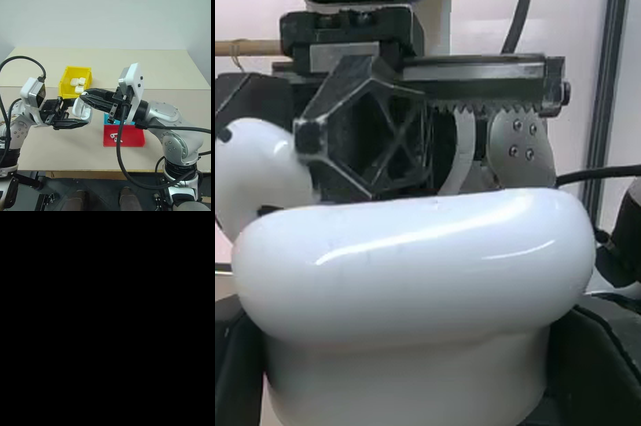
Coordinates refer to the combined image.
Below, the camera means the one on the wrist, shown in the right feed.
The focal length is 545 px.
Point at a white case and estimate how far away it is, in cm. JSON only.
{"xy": [410, 309], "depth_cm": 7.6}
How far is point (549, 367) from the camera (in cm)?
9.3
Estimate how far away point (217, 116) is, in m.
0.104
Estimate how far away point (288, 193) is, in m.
0.093
